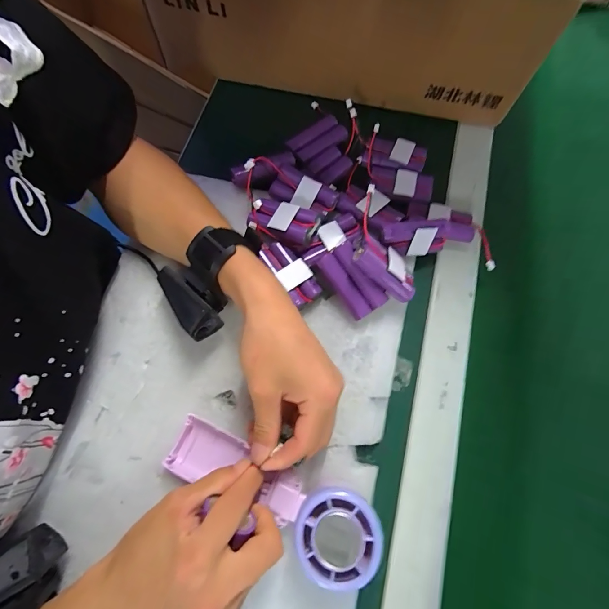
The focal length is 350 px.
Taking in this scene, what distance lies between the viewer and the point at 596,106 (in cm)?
50.6

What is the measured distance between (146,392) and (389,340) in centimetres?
21.8

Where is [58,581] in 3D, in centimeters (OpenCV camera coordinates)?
(-17.7, 19.9, 25.0)

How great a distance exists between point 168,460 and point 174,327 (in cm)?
11.2

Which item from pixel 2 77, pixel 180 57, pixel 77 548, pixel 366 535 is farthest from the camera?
pixel 180 57

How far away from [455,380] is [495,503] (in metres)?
0.210

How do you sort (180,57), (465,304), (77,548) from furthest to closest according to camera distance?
1. (180,57)
2. (465,304)
3. (77,548)

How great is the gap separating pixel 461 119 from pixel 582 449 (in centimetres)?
39.8

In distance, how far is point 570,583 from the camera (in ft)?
1.158

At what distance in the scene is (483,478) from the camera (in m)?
0.437

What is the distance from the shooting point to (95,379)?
0.963 feet

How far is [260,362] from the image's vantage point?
0.780 ft

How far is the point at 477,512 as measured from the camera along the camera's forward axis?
0.421 meters

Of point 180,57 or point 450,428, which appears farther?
point 180,57

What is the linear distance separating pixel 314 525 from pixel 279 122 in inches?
16.43

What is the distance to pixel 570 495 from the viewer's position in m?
0.391

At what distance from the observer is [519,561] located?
37.9 centimetres

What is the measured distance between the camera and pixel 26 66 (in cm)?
16.3

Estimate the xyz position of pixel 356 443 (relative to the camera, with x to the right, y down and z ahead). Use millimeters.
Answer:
(43, 115, 293)

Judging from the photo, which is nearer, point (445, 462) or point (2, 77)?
point (2, 77)

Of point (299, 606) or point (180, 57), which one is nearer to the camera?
point (299, 606)

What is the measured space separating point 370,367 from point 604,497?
0.295m

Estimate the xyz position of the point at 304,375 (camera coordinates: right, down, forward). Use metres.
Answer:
(0.000, 0.048, 0.234)
